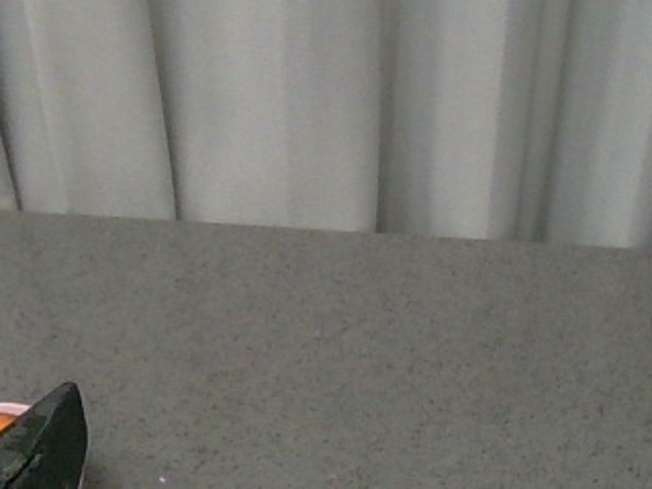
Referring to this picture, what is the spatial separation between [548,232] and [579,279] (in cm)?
10.4

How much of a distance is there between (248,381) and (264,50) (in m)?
0.252

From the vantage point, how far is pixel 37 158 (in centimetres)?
70.0

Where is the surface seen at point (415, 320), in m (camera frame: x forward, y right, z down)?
(0.584, 0.065, 0.054)

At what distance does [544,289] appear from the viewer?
61.4 cm

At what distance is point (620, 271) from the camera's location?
2.085 ft

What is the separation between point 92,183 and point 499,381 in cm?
38.2

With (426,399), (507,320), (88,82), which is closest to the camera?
(426,399)

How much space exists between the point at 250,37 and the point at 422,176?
183mm

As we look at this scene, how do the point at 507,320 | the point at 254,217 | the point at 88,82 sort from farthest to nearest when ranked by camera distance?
the point at 254,217 → the point at 88,82 → the point at 507,320

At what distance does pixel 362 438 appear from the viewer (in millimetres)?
488

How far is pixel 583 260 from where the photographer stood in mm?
650

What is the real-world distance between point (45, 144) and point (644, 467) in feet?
1.706

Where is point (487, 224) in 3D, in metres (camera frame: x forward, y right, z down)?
(0.678, 0.135, -0.017)

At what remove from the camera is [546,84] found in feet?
2.133

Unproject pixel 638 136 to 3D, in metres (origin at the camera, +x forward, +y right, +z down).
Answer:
(0.626, 0.243, -0.084)

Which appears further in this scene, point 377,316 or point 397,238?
point 397,238

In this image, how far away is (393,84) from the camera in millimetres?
650

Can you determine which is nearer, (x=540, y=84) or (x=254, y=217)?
(x=540, y=84)

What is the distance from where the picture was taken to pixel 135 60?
0.631m

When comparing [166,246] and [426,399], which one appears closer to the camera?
[426,399]

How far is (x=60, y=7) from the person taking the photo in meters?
0.598

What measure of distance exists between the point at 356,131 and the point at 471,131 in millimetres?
91
